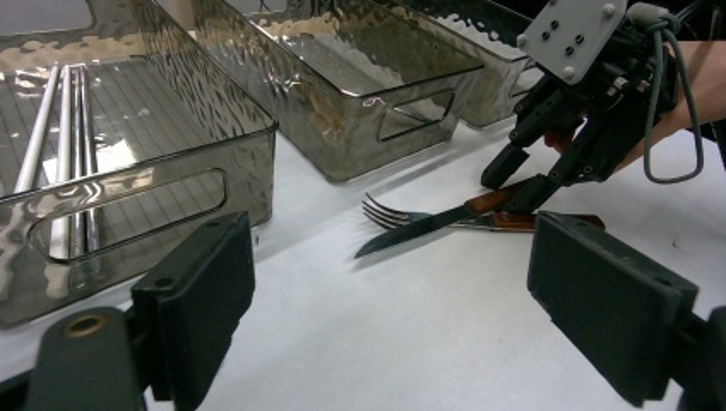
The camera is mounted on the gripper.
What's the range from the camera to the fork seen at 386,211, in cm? 28 centimeters.
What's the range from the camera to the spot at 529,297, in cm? 25 centimeters.
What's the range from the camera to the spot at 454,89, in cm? 31 centimeters.
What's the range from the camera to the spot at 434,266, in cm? 25 centimeters.
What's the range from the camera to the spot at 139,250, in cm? 19 centimeters.
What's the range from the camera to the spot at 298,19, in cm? 47 centimeters.
